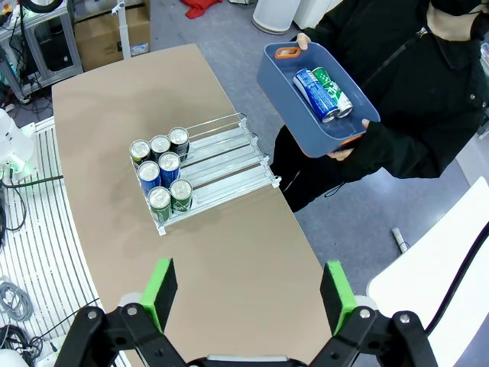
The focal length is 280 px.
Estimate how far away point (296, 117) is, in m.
0.565
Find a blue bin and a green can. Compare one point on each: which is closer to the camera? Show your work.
Blue bin: at (318, 139), depth ≈ 53.9 cm
Green can: at (158, 196), depth ≈ 59.8 cm
Comparison: 53.9 < 59.8
Answer: blue bin
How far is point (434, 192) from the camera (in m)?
2.197
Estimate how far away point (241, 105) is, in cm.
202.8
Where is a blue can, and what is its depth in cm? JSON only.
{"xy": [169, 162], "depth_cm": 63.4}
